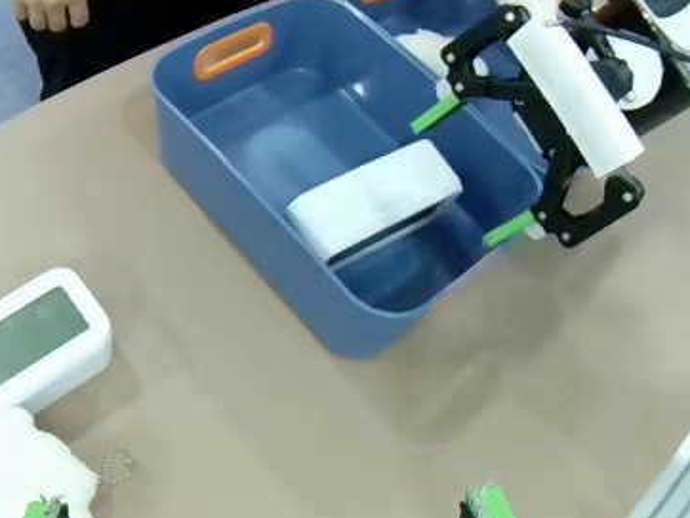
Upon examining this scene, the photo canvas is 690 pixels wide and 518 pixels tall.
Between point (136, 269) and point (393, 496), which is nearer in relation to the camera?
point (393, 496)

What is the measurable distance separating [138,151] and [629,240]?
0.47 meters

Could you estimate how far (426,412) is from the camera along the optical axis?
51.3cm

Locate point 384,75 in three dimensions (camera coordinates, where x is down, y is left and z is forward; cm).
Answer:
(-16.2, -3.6, 59.4)

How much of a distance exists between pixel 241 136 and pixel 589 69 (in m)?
0.36

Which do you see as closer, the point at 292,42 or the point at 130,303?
the point at 130,303

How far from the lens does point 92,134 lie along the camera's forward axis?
1.864 ft

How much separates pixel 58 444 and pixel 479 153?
391mm

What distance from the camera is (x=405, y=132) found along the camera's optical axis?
61.1 centimetres

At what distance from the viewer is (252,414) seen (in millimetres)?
480

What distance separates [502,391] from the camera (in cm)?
53.8

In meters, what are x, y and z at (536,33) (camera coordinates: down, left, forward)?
(-0.104, -0.089, 0.300)

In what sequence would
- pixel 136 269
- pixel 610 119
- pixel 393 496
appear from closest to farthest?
pixel 610 119 < pixel 393 496 < pixel 136 269

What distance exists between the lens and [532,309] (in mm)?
584

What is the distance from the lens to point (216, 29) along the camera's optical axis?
0.54 m

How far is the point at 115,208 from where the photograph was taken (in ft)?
1.76

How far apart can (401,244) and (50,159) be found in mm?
304
